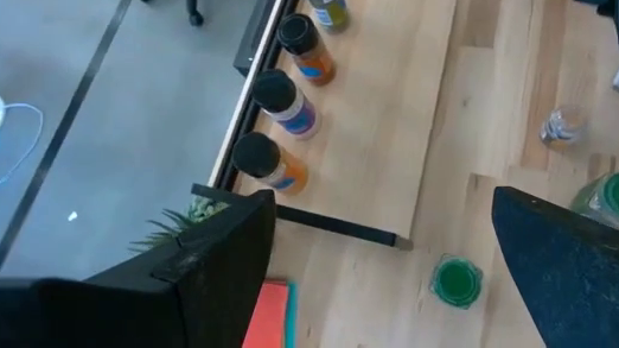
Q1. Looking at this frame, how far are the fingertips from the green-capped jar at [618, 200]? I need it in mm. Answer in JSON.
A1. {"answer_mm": 331}

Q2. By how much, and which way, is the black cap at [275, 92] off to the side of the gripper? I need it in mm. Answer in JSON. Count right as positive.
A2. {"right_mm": -85}

